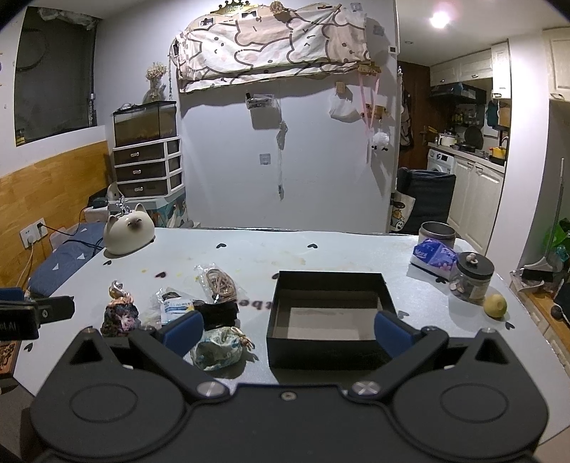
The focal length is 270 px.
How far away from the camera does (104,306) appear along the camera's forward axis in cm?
48.3

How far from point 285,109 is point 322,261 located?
89.6 cm

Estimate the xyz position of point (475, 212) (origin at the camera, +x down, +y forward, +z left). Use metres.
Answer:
(-0.316, 1.973, -1.676)

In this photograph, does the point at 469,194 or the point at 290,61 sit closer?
the point at 290,61

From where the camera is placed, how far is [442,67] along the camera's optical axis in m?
2.211

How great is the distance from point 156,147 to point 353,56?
40.74 inches

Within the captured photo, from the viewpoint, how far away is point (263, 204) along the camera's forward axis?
142.6 centimetres

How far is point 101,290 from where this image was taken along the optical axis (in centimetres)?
53.0

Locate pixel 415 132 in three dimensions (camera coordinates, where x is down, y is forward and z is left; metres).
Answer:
(-1.488, 2.919, -1.612)

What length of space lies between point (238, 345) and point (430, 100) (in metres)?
3.634

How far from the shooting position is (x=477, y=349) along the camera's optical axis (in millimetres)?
64

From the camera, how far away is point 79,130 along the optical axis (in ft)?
3.418

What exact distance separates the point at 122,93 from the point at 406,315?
1750mm

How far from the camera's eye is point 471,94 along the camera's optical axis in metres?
2.042

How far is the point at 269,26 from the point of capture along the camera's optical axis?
0.960 m

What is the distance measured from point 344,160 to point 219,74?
776 mm

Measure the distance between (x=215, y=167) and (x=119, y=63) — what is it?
0.969 meters

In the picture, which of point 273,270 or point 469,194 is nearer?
point 273,270

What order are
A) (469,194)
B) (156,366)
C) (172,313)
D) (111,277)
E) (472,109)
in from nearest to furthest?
(156,366) < (172,313) < (111,277) < (469,194) < (472,109)

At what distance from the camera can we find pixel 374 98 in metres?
1.101

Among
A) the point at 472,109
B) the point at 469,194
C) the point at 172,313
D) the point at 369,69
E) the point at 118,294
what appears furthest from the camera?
the point at 472,109

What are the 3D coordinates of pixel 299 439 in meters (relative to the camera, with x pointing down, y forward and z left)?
(0.036, 0.041, -0.002)

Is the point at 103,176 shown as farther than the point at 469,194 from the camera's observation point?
No
